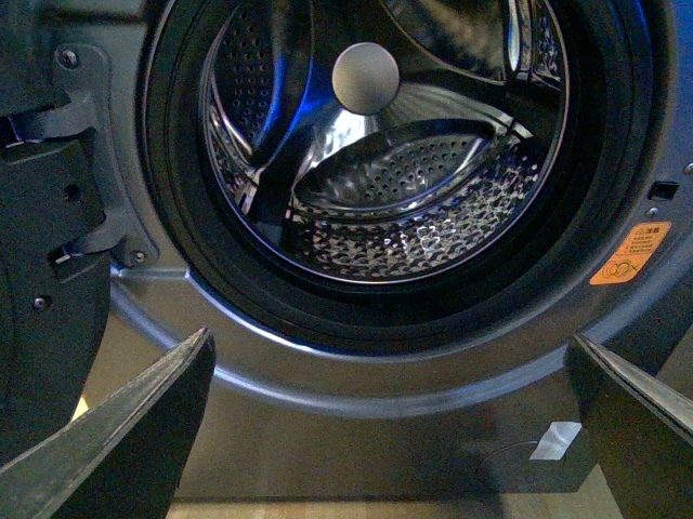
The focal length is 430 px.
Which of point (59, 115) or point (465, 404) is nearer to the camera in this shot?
point (59, 115)

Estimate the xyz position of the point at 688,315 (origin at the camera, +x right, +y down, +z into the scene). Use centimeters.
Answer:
(32.9, 4.8, 41.1)

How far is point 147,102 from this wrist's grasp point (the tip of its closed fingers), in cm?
26.9

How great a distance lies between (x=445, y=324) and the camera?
437mm

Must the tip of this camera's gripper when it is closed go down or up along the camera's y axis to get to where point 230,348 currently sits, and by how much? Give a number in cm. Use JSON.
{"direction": "down", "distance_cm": 6.2}

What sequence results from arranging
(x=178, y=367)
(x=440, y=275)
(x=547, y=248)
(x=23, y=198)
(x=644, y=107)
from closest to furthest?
(x=178, y=367), (x=23, y=198), (x=644, y=107), (x=547, y=248), (x=440, y=275)

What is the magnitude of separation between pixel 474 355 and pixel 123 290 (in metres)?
0.34

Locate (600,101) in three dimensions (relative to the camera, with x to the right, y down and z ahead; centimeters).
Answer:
(18.7, -12.1, 31.5)

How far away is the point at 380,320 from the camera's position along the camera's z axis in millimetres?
447

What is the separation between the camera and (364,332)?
1.421ft

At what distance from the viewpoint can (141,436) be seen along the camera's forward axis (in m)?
0.07

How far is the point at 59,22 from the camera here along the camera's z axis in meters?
0.26

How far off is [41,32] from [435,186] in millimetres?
637

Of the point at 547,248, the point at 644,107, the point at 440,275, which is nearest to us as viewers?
the point at 644,107

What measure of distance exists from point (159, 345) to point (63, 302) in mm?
119

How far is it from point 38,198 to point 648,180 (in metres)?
0.43

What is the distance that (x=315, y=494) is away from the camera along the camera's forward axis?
58.1 cm

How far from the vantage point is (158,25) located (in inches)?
10.44

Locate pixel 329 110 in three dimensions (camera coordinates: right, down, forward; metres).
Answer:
(-0.028, -0.267, 0.744)

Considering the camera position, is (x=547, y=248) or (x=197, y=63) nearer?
(x=197, y=63)

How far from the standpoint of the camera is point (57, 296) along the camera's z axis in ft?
0.95

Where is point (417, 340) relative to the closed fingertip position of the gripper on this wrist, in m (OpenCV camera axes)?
(0.062, 0.057, 0.337)

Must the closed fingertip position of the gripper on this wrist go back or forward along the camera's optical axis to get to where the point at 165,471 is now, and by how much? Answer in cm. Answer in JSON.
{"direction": "back", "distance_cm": 2.2}

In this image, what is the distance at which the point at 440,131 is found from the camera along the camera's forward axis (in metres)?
0.78

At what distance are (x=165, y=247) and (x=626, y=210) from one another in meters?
0.38

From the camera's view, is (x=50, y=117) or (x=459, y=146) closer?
(x=50, y=117)

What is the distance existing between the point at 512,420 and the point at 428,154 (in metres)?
0.49
